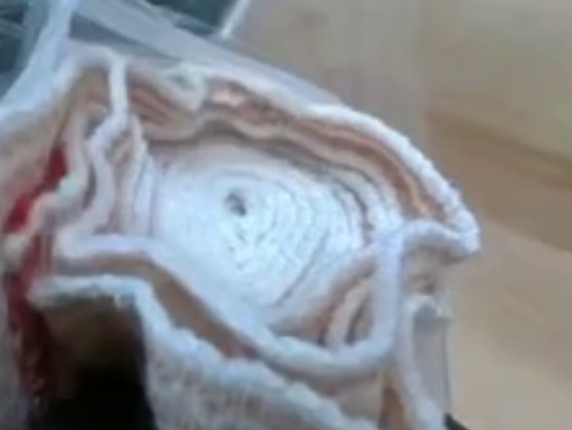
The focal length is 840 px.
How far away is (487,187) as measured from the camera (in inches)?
11.76

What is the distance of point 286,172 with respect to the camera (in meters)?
0.086

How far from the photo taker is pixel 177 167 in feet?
0.272

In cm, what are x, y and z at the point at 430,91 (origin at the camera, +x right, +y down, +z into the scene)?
(4.9, -4.3, 30.7)

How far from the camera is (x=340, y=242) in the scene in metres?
0.082

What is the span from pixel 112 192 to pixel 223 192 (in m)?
0.011

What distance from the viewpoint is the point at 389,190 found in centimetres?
8.9

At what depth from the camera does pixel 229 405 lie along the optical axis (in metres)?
0.063

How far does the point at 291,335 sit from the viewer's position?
73mm

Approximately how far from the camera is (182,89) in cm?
8.5

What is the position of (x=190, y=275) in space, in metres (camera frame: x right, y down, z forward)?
(-0.009, 0.005, 0.073)

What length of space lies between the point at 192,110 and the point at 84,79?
0.038 feet

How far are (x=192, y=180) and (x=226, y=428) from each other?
0.028 m

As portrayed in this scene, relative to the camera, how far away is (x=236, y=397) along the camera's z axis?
6.3 centimetres

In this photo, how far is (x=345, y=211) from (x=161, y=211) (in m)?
0.019

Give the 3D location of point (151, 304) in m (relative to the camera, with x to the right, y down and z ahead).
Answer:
(-0.012, 0.008, 0.070)

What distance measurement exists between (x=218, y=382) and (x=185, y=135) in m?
0.030
